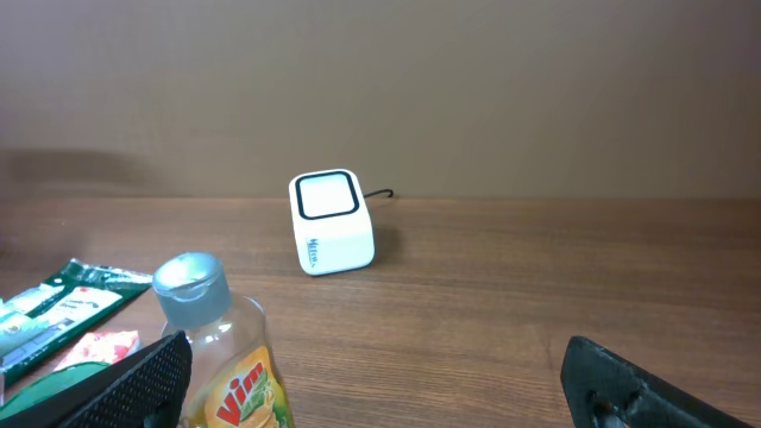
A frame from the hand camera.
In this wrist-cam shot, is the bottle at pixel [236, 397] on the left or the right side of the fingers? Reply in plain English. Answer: The lateral correction needed for the bottle at pixel [236, 397] is to the left.
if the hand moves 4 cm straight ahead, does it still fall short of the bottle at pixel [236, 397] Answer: Yes
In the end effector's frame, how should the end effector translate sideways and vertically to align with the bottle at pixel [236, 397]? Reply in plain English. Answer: To line the gripper up with the bottle at pixel [236, 397] in its own frame, it should move 7.0 cm to the left and 9.2 cm down.
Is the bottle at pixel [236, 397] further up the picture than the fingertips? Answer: No.
